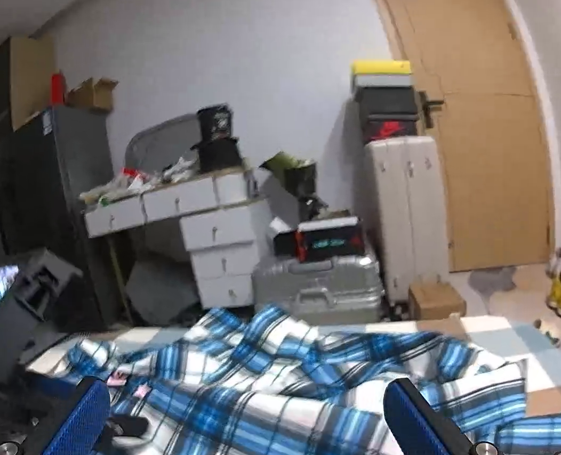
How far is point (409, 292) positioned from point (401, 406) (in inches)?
47.06

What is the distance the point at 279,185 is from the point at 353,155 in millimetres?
405

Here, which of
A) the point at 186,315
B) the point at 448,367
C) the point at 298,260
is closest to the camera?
the point at 448,367

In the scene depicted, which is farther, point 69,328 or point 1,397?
point 69,328

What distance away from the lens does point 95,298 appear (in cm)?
153.6

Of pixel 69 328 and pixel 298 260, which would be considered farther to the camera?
pixel 69 328

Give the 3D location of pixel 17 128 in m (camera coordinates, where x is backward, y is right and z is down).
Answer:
(-1.558, -1.645, -0.732)

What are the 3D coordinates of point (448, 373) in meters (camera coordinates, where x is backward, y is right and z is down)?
(-0.239, 0.150, 0.119)

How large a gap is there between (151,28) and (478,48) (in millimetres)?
1854

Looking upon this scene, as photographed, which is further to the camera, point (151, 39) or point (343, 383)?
point (151, 39)

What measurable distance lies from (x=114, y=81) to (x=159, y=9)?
555 mm

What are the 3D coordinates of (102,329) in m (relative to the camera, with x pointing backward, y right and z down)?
(-1.561, -0.984, 0.540)

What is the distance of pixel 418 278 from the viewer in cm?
120.7

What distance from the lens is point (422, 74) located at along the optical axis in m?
1.437

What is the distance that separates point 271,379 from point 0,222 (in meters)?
2.342

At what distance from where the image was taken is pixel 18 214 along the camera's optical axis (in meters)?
1.585

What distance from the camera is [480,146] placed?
143.1cm

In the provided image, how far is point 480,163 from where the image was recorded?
57.18 inches

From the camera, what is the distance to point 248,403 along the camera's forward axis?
0.208 m

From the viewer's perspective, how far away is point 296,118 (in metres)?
1.635

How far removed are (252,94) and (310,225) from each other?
2.933 ft

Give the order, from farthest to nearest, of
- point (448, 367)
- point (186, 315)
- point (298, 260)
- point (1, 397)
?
point (186, 315) → point (298, 260) → point (448, 367) → point (1, 397)

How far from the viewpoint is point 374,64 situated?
120.8 cm
